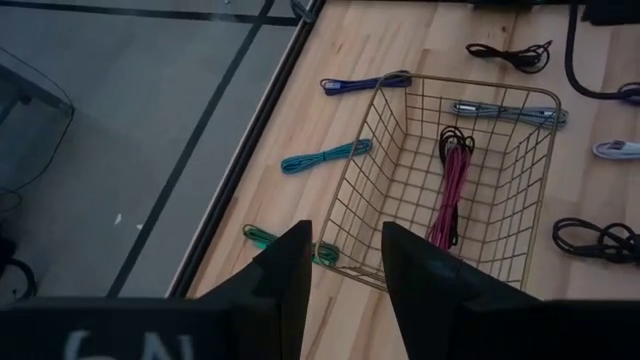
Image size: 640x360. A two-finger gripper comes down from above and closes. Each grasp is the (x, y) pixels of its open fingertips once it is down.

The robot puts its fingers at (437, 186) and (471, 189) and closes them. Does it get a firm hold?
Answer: Yes

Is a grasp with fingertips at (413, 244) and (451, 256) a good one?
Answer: No

